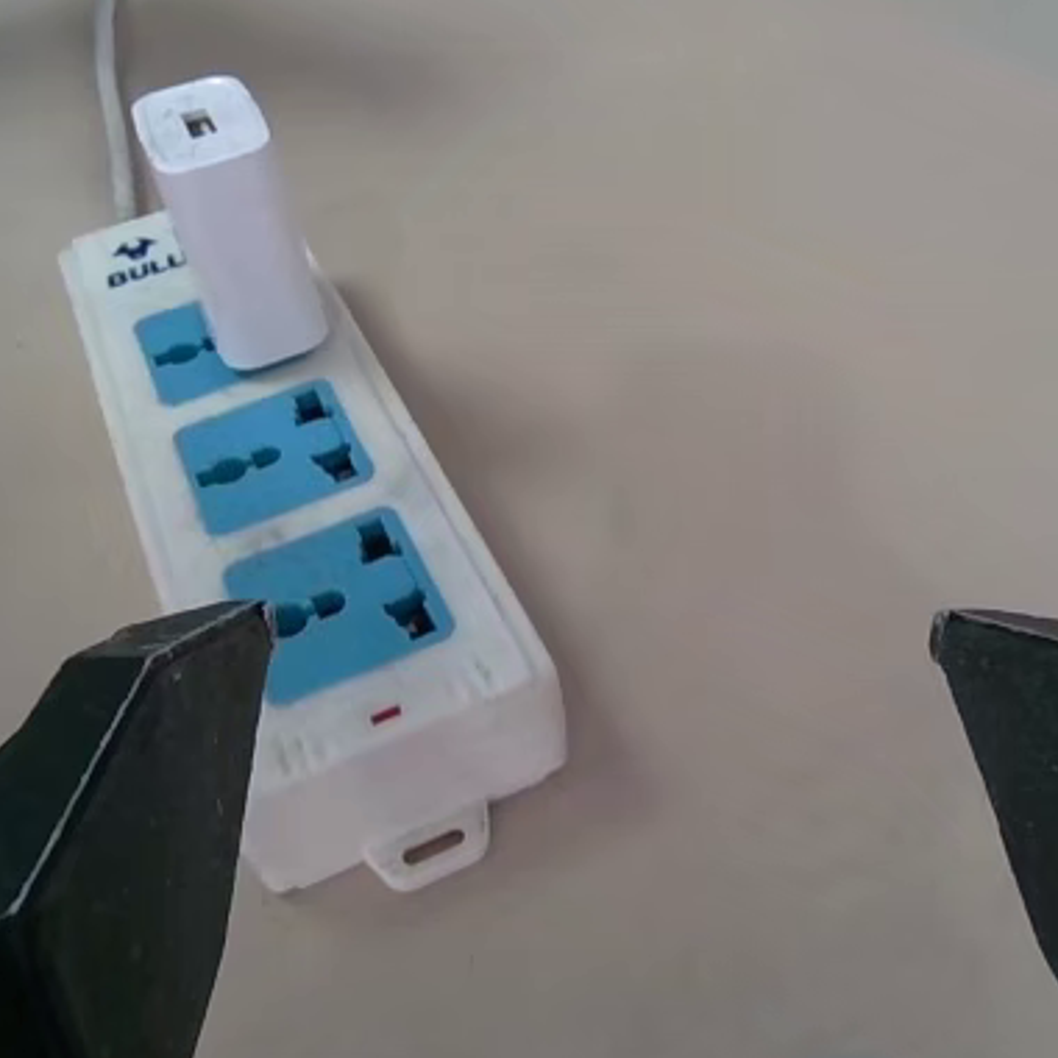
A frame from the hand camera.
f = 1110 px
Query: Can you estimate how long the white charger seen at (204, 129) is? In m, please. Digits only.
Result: 0.057
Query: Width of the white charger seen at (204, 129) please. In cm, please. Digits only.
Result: 2.2
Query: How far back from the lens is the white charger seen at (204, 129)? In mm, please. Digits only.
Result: 213
